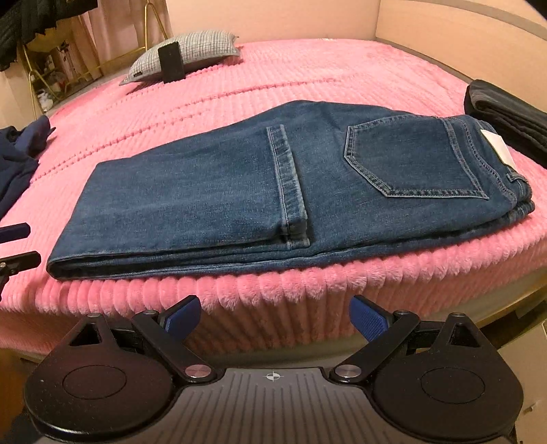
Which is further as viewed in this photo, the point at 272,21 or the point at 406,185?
the point at 272,21

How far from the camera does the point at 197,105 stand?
1.503 feet

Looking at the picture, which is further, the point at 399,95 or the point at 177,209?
the point at 399,95

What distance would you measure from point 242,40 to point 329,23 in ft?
1.649

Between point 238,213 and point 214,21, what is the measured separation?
1343 millimetres

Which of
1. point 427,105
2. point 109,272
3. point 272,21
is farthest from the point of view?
point 272,21

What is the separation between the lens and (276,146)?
0.280 meters

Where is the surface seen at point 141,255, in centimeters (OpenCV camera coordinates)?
(-11.7, 2.5, 20.8)

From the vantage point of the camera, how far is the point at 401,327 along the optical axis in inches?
2.89

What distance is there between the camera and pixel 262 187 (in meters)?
0.242

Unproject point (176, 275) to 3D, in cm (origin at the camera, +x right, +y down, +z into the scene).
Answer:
(-8.2, 4.2, 21.1)

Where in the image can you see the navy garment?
(21, 154)

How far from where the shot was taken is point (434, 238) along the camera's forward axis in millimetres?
197

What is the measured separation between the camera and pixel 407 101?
1.302 feet

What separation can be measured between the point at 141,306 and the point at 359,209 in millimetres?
215

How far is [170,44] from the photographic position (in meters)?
0.622

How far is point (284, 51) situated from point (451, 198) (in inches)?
33.75

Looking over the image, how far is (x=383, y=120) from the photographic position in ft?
0.956
